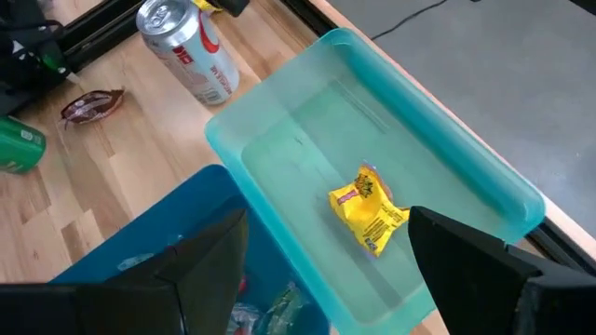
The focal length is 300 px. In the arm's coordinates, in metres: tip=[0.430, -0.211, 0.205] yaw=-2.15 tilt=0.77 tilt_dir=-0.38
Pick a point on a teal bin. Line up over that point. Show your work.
Teal bin: at (336, 114)
Where the gripper would land: (355, 265)
Error right in the picture ~ -0.011 m
Error up in the picture ~ 0.168 m
Picture right, in the arm's axes = (cos(yaw), sin(yaw)) = (cos(-2.15), sin(-2.15)) = (-0.547, -0.837)
Picture up, in the arm's axes = (-sin(yaw), cos(yaw)) = (0.837, -0.547)
Move = error right * picture right + error up * picture up = -0.011 * (-0.547, -0.837) + 0.168 * (0.837, -0.547) = (0.147, -0.083) m
Target = tip + move = (0.430, -0.211) + (0.147, -0.083) = (0.577, -0.294) m
Length of the move = sqrt(0.147**2 + (-0.083)**2) = 0.169 m
Lined up already (within 0.02 m)? 0.169 >= 0.02, so no
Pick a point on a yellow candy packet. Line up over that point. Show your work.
Yellow candy packet: at (360, 203)
Where the gripper would land: (355, 265)
Error right in the picture ~ 0.009 m
Error up in the picture ~ 0.059 m
Picture right, in the arm's axes = (cos(yaw), sin(yaw)) = (cos(-2.15), sin(-2.15)) = (-0.547, -0.837)
Picture up, in the arm's axes = (-sin(yaw), cos(yaw)) = (0.837, -0.547)
Move = error right * picture right + error up * picture up = 0.009 * (-0.547, -0.837) + 0.059 * (0.837, -0.547) = (0.044, -0.040) m
Target = tip + move = (0.430, -0.211) + (0.044, -0.040) = (0.474, -0.251) m
Length of the move = sqrt(0.044**2 + (-0.040)**2) = 0.059 m
Lined up already (within 0.02 m)? 0.059 >= 0.02, so no
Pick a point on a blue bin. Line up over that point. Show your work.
Blue bin: at (203, 199)
Where the gripper would land: (355, 265)
Error right in the picture ~ -0.153 m
Error up in the picture ~ 0.065 m
Picture right, in the arm's axes = (cos(yaw), sin(yaw)) = (cos(-2.15), sin(-2.15)) = (-0.547, -0.837)
Picture up, in the arm's axes = (-sin(yaw), cos(yaw)) = (0.837, -0.547)
Move = error right * picture right + error up * picture up = -0.153 * (-0.547, -0.837) + 0.065 * (0.837, -0.547) = (0.138, 0.093) m
Target = tip + move = (0.430, -0.211) + (0.138, 0.093) = (0.568, -0.118) m
Length of the move = sqrt(0.138**2 + 0.093**2) = 0.166 m
Lined up already (within 0.02 m)? 0.166 >= 0.02, so no
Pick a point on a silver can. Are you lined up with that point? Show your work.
Silver can: at (174, 26)
Where the gripper would land: (355, 265)
Error right in the picture ~ -0.149 m
Error up in the picture ~ 0.205 m
Picture right, in the arm's axes = (cos(yaw), sin(yaw)) = (cos(-2.15), sin(-2.15)) = (-0.547, -0.837)
Picture up, in the arm's axes = (-sin(yaw), cos(yaw)) = (0.837, -0.547)
Move = error right * picture right + error up * picture up = -0.149 * (-0.547, -0.837) + 0.205 * (0.837, -0.547) = (0.253, 0.013) m
Target = tip + move = (0.430, -0.211) + (0.253, 0.013) = (0.683, -0.198) m
Length of the move = sqrt(0.253**2 + 0.013**2) = 0.253 m
Lined up (within 0.02 m)? 0.253 >= 0.02, so no
